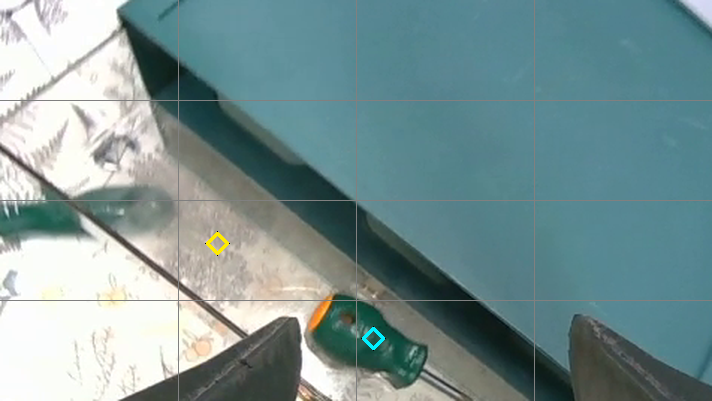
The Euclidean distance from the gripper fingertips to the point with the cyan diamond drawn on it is 0.149 m.
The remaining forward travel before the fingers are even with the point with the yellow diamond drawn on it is 0.177 m.
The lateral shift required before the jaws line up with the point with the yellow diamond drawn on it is 0.149 m left.
